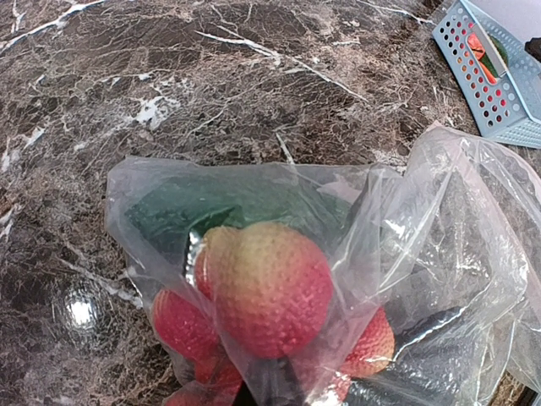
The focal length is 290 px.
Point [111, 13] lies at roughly 0.206 m from the camera.
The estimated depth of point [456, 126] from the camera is 0.290 m.
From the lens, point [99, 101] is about 0.182 m away.
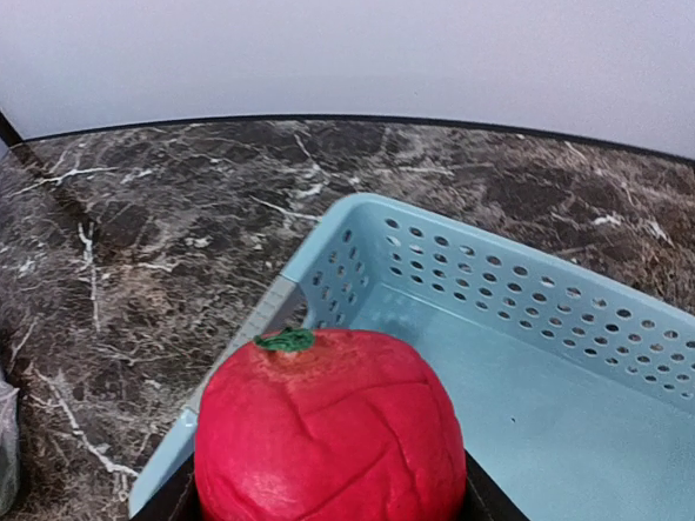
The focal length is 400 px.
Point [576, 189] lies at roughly 0.301 m from the camera.
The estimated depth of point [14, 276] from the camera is 0.374 m.
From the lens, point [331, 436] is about 0.063 m away.
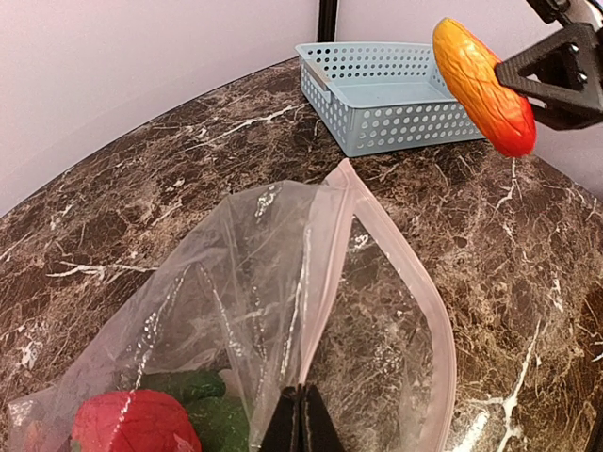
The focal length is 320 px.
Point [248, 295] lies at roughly 0.275 m from the camera.
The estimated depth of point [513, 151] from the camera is 0.187 m.
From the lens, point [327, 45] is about 0.459 m away.
